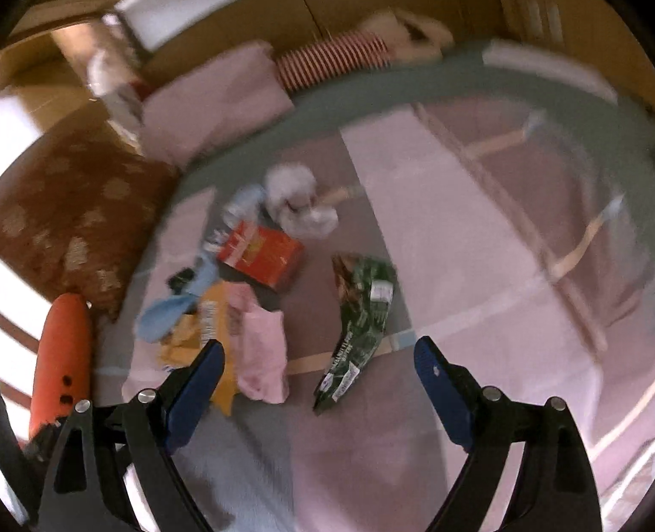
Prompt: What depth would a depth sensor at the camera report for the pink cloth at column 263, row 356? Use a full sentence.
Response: From where the picture was taken, the pink cloth at column 263, row 356 is about 7.9 inches away.

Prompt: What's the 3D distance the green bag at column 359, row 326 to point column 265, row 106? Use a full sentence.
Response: The 3D distance between the green bag at column 359, row 326 and point column 265, row 106 comes to 26.3 inches.

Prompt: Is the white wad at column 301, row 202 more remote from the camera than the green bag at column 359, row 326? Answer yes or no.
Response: Yes.

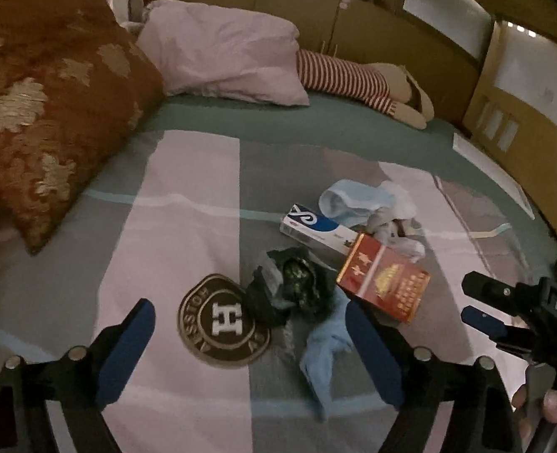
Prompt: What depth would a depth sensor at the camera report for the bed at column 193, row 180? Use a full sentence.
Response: From where the picture was taken, the bed at column 193, row 180 is about 12.3 inches away.

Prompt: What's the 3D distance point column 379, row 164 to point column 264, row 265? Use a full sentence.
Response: The 3D distance between point column 379, row 164 and point column 264, row 265 comes to 15.3 inches.

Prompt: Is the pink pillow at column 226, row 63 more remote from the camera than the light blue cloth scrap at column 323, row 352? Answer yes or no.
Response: Yes.

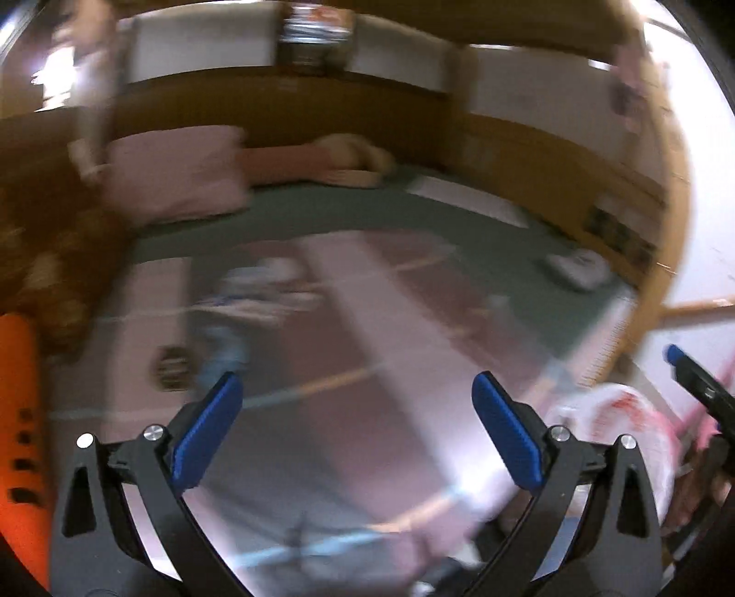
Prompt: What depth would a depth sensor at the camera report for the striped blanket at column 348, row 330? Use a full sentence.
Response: From where the picture was taken, the striped blanket at column 348, row 330 is about 17.4 inches away.

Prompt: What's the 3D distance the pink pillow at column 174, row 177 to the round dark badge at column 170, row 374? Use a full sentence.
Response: The 3D distance between the pink pillow at column 174, row 177 and the round dark badge at column 170, row 374 comes to 25.3 inches.

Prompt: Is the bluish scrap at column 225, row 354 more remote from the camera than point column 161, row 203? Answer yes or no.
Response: No.

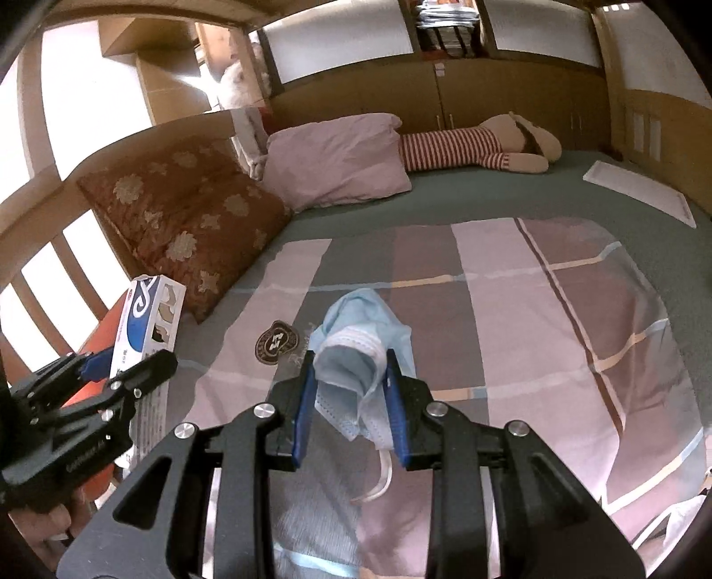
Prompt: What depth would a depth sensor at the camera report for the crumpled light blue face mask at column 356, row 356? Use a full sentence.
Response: From where the picture was taken, the crumpled light blue face mask at column 356, row 356 is about 4.7 inches away.

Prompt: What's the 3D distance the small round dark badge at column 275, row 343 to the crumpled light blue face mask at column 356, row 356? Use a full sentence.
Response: The 3D distance between the small round dark badge at column 275, row 343 and the crumpled light blue face mask at column 356, row 356 comes to 12.3 inches.

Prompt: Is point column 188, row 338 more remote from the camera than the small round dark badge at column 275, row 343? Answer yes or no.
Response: Yes.

